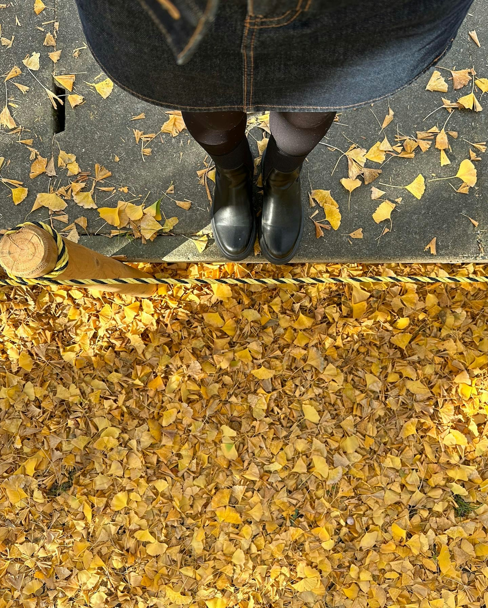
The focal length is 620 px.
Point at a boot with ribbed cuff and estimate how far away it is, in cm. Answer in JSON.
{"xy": [281, 204], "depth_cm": 138.8}
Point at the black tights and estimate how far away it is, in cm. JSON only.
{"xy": [281, 129], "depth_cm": 108.8}
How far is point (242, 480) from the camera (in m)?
1.451
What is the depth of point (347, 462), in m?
1.458
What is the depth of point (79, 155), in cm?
155.2
